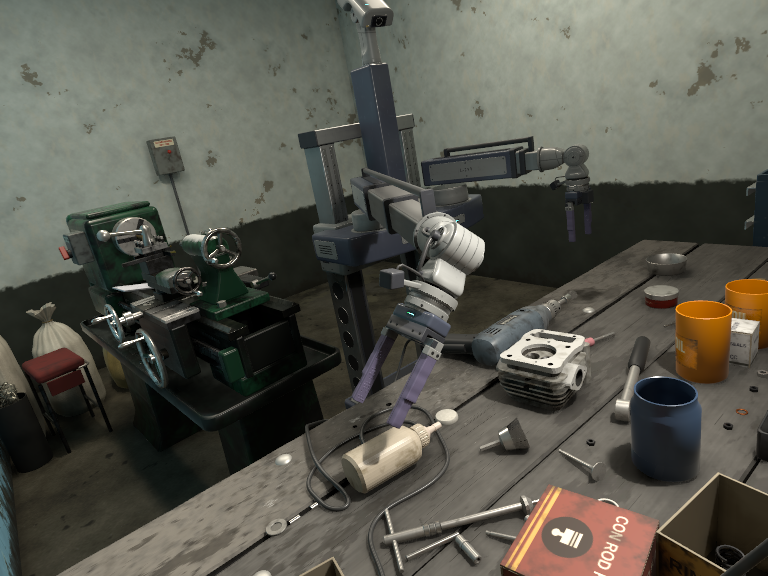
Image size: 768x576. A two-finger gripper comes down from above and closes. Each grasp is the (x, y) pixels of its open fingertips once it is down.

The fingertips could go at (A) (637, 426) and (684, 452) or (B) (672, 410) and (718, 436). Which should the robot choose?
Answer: B

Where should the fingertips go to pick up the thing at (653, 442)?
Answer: [[623, 416], [709, 427]]

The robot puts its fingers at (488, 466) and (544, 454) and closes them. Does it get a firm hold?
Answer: No

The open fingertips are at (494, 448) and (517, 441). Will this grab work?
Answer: No

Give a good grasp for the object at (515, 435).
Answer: [[495, 456], [530, 431]]

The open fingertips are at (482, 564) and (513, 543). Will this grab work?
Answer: No

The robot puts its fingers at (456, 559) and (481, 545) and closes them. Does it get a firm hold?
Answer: Yes

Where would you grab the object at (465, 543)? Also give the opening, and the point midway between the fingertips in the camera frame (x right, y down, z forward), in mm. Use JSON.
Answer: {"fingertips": [[456, 558], [480, 544]], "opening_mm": 33, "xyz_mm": [92, 288, 540]}

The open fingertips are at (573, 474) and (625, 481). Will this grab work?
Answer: No

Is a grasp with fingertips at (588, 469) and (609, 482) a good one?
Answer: Yes

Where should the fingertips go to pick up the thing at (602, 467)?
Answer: [[587, 467], [611, 483]]

